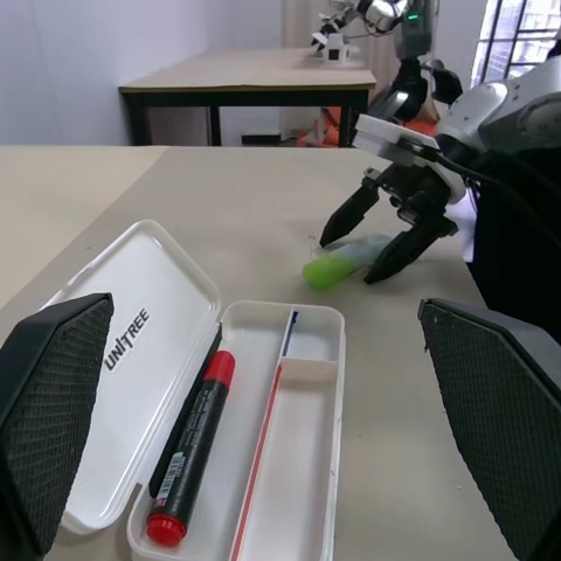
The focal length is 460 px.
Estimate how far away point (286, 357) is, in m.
0.28
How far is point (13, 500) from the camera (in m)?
0.06
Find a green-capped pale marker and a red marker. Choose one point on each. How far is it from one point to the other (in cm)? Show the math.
Green-capped pale marker: pixel (326, 271), depth ≈ 37.4 cm
Red marker: pixel (173, 505), depth ≈ 20.3 cm
Offset across the image ≈ 14.7 cm
Depth offset = 37.4 - 20.3 = 17.1 cm
Distance = √(offset across the image² + depth offset²) = √(14.7² + 17.1²) = 22.5 cm
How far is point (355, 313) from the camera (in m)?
0.34
